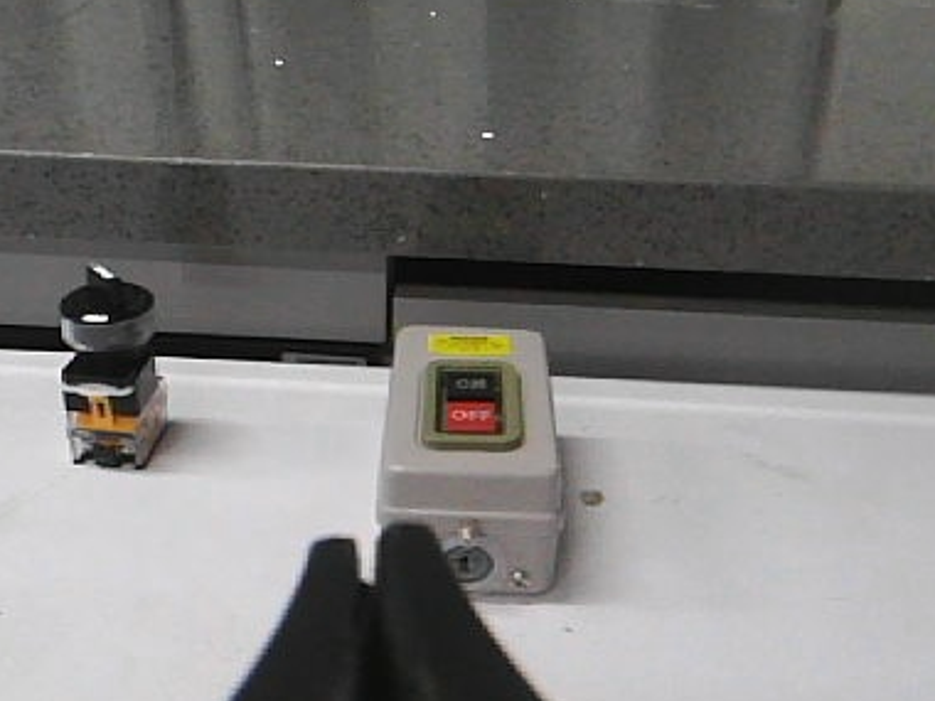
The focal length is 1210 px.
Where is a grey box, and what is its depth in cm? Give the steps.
Pixel: (468, 488)
Endpoints: (380, 461), (559, 461)
Size in the image = 559 - 380 = 179 px
True size ≈ 5.6 cm
Distance = focal length × true size / size in the image = 1210 × 5.6 / 179 = 37.9 cm
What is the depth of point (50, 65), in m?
0.643
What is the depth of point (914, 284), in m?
0.500
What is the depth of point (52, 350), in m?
0.563
